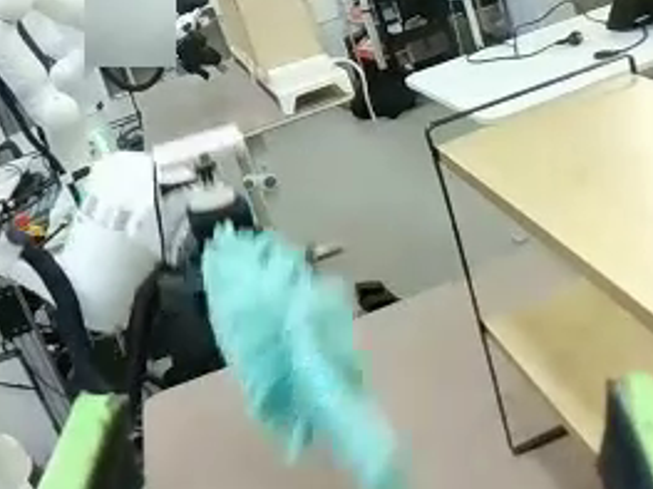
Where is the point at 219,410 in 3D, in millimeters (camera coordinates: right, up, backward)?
(-136, -216, -1142)

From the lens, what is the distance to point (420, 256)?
3.372 meters

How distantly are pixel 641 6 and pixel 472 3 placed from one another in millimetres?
3253

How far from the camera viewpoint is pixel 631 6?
6.761 ft

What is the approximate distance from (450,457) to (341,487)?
0.119 metres

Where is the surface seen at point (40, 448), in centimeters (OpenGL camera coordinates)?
(-83.9, -61.9, -254.1)

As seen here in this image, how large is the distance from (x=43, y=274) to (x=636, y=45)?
160.0 cm

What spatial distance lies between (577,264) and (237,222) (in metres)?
0.332

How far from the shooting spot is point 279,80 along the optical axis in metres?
2.479

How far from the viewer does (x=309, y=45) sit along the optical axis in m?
2.530

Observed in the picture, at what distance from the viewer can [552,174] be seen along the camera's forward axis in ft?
2.075

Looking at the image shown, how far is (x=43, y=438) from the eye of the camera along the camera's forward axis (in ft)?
8.317

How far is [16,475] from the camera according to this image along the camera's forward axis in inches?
38.32

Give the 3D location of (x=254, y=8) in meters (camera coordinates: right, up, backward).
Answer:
(-0.205, 0.669, -2.489)

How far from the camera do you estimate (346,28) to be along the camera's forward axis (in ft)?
18.431

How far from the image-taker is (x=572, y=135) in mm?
687
